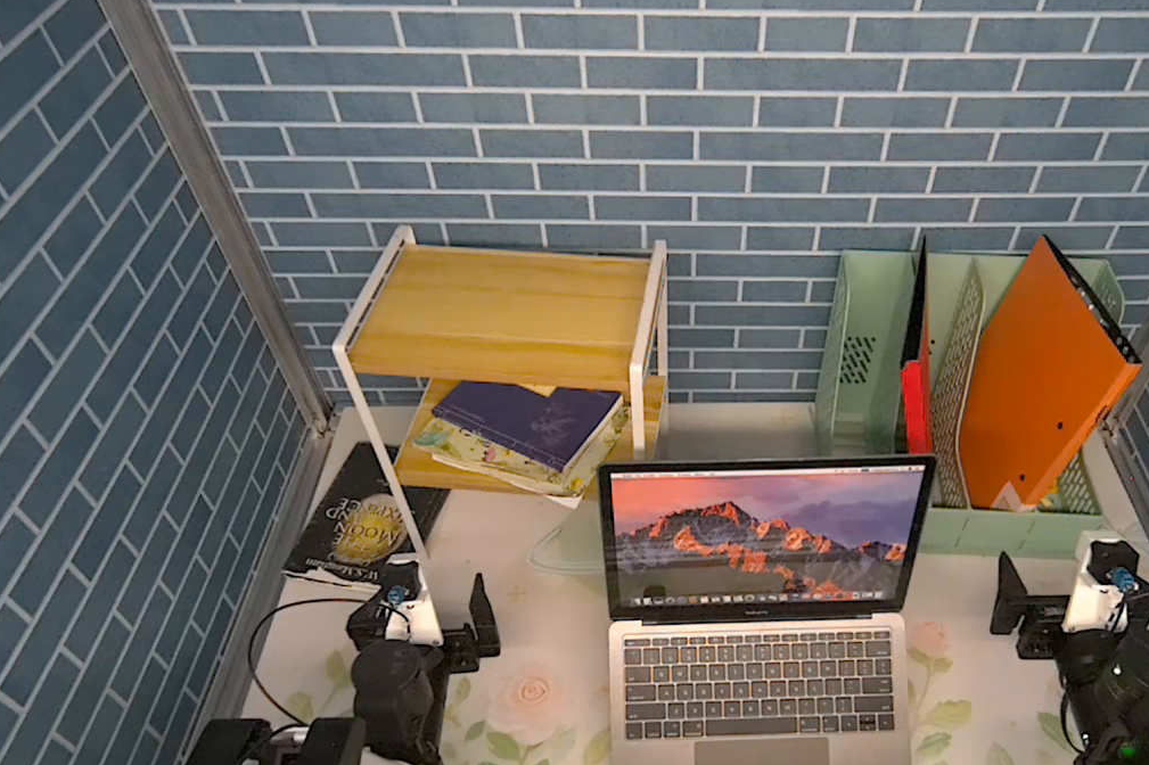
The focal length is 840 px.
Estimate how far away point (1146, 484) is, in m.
1.216
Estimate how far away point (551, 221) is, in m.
1.031
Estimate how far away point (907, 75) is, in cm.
89.4
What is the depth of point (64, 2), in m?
0.762
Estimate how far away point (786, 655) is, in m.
0.865
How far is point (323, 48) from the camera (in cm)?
87.6
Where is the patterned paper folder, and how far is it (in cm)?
(967, 314), 106.0 cm
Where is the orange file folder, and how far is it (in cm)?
(1052, 354), 85.1 cm
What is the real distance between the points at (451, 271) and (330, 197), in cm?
23.3
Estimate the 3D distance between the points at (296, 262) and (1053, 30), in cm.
92.3
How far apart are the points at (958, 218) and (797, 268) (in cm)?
20.3
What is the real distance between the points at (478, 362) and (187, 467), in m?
0.397
